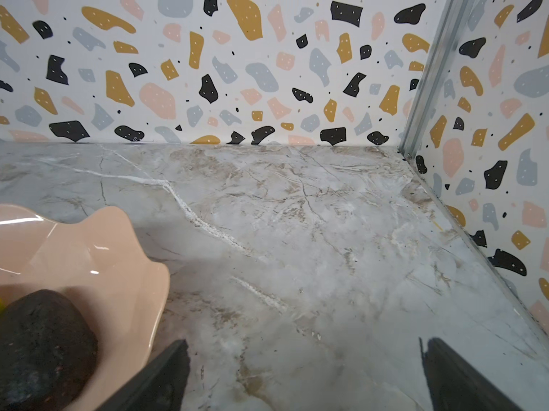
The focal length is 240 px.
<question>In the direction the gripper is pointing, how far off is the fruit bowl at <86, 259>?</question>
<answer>11 cm from the fingertips.</answer>
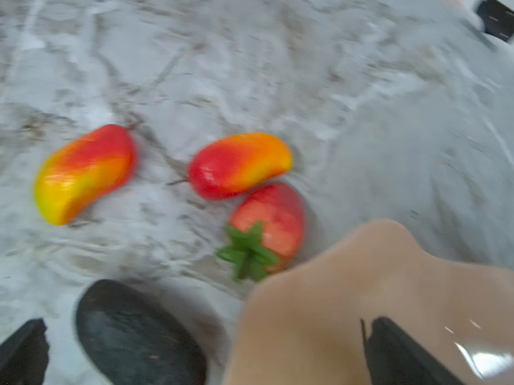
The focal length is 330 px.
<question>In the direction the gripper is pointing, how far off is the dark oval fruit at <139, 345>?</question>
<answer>7 cm from the fingertips.</answer>
